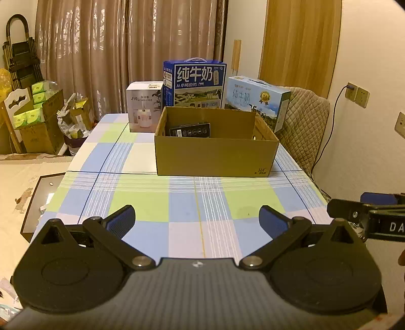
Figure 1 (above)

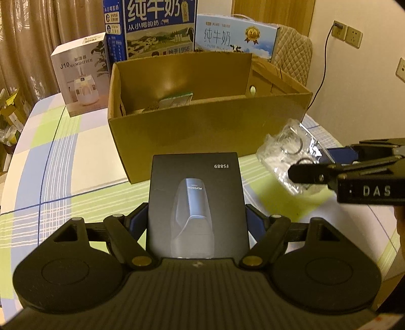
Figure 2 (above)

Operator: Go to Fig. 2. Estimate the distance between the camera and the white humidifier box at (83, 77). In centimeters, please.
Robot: 34.9
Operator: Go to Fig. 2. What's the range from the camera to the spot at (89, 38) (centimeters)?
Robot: 31.5
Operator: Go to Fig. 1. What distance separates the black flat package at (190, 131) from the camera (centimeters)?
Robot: 59.8
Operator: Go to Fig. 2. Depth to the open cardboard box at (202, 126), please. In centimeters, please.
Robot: 25.1
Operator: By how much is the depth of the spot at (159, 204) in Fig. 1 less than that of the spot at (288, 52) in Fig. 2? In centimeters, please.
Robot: 25.6
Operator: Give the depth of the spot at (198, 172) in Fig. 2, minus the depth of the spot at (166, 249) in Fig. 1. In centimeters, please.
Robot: -18.8
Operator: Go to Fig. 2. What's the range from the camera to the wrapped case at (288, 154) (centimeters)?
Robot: 18.4
